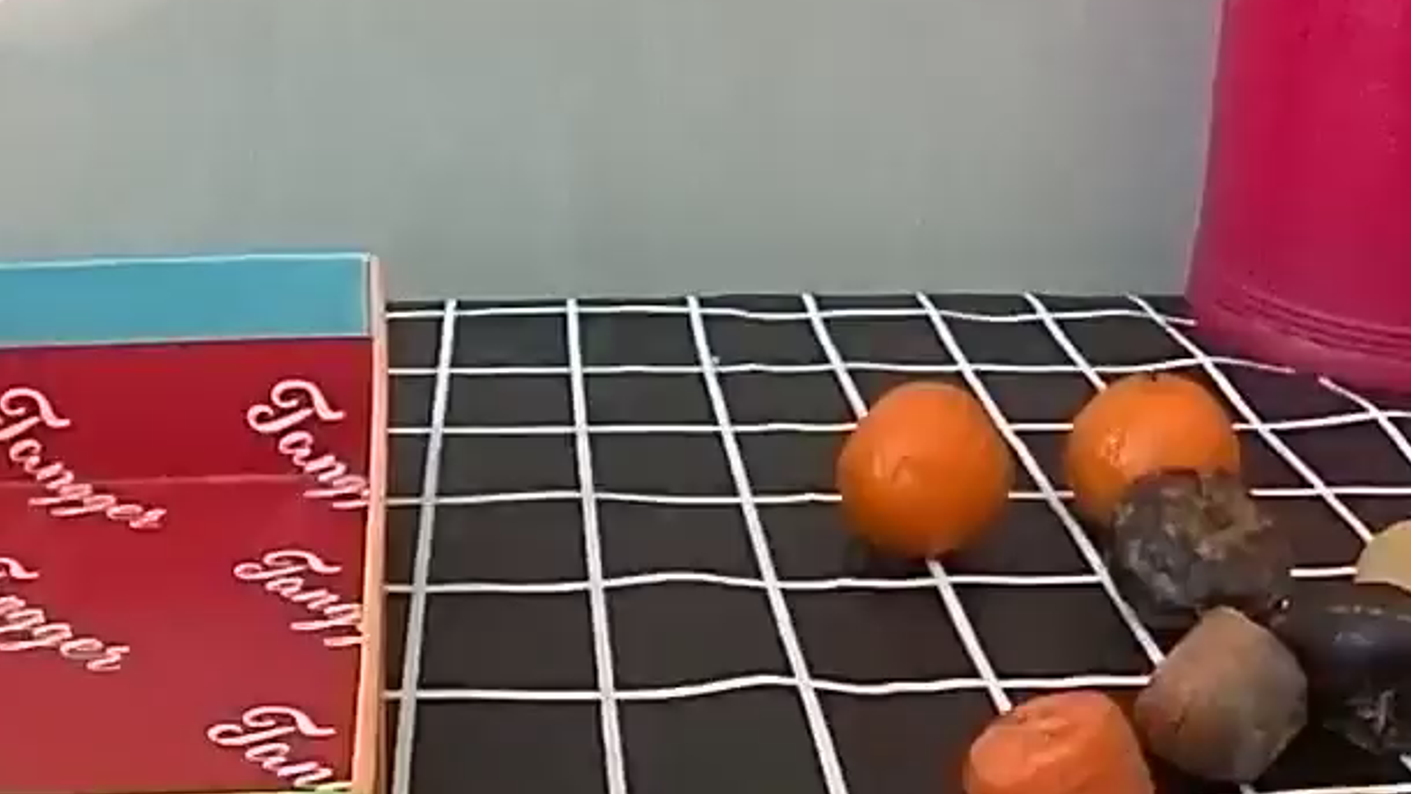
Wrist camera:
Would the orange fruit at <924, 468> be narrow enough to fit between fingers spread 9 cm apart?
Yes
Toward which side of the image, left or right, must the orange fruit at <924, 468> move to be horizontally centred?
Left
